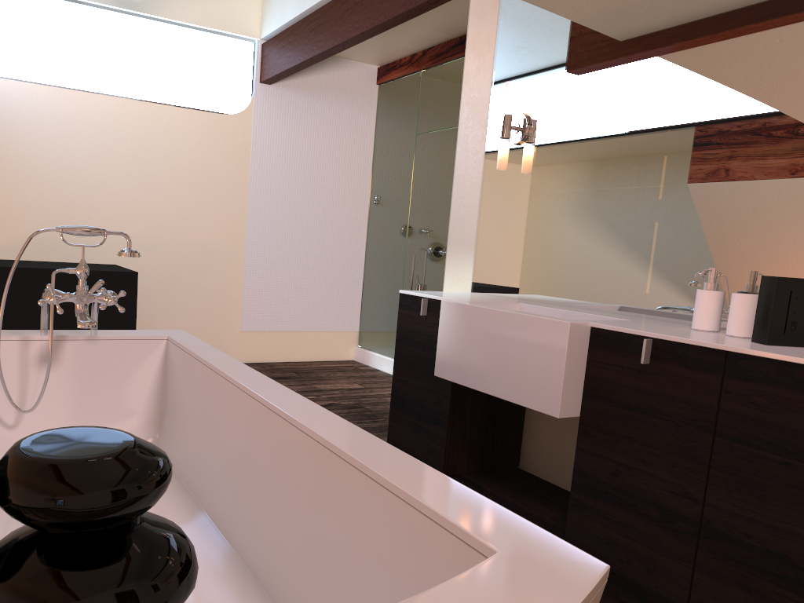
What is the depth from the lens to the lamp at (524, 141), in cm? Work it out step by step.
Edge pixels: (530, 116), (522, 173)
Real size parallel to the image plane ≈ 22.1 cm
Apparent size = √((530 − 522)² + (173 − 116)²) = 58 px
Focal length ≈ 700 px
Distance = focal length × real size / apparent size = 700 × 22.1 / 58 = 266.7 cm
